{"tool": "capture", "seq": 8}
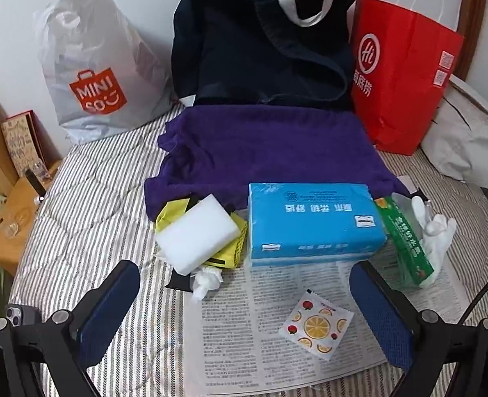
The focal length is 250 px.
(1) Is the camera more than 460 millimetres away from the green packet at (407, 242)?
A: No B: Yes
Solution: A
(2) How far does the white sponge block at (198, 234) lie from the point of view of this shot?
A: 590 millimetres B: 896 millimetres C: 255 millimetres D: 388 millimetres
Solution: C
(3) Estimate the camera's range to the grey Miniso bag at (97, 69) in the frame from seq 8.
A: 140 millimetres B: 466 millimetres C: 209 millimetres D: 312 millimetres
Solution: D
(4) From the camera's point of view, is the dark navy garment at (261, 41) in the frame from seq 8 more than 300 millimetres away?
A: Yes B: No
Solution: A
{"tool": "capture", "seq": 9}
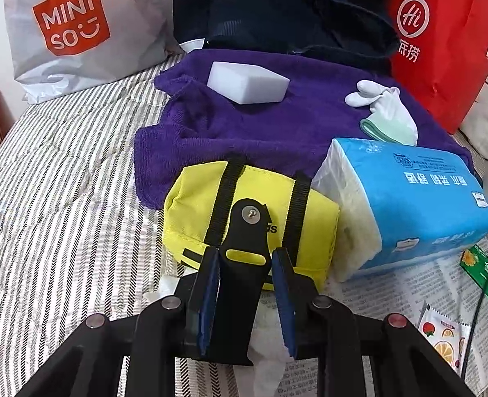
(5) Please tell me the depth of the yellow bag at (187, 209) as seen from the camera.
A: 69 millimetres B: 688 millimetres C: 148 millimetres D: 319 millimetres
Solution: C
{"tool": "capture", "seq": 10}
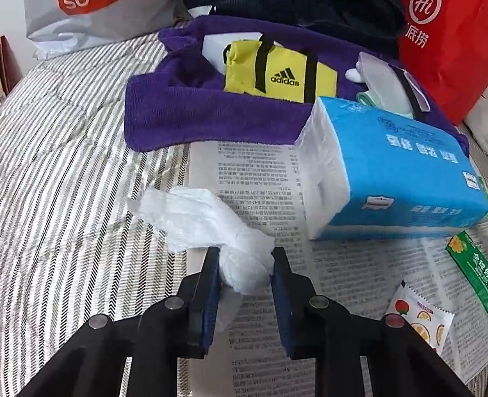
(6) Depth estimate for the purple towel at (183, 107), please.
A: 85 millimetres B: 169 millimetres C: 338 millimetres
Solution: B
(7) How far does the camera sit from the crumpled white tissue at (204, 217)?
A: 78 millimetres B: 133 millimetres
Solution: B
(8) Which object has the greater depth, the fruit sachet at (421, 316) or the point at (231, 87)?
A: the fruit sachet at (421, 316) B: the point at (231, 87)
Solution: B
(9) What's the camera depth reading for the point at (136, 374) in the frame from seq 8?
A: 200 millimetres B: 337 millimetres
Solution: A
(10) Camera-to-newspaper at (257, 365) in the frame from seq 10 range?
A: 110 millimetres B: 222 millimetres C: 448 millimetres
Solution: A
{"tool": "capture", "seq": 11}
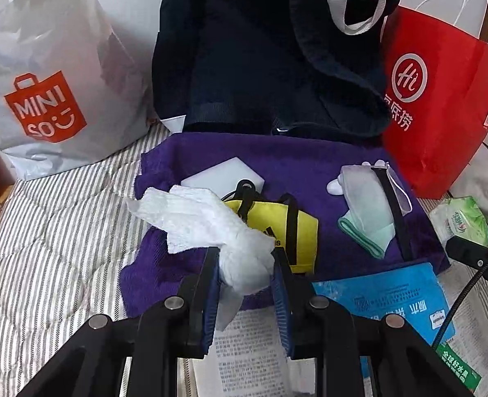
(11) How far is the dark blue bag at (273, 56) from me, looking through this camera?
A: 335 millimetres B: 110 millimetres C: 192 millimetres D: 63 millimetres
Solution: A
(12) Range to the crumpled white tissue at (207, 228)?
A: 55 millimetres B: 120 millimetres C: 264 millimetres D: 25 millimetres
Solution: B
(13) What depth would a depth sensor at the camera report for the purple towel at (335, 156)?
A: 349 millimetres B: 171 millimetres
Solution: A
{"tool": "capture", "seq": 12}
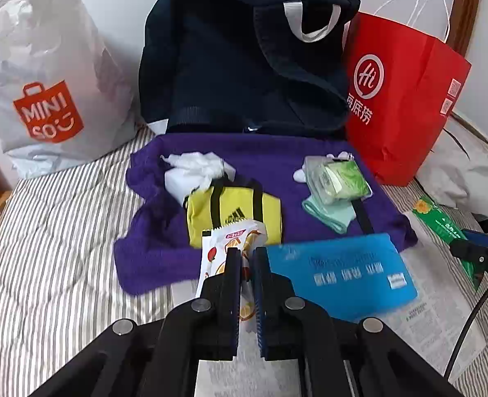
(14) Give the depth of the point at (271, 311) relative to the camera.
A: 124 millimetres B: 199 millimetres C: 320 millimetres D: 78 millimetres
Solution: D
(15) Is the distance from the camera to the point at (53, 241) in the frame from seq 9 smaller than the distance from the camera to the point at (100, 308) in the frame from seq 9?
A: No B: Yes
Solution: A
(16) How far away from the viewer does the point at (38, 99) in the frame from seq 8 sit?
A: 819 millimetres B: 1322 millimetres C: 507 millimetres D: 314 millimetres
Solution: C
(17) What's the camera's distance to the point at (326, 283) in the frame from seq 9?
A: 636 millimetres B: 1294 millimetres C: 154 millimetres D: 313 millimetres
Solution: C
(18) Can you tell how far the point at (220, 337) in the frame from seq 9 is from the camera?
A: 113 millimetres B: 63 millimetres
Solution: A
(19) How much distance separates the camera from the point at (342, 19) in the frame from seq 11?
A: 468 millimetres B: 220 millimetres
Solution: B
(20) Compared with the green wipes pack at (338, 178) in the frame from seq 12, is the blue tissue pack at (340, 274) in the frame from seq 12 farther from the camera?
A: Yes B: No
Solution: B
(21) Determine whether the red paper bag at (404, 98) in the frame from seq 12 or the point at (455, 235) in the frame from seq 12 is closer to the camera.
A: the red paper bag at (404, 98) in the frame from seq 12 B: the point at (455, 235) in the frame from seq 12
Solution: B
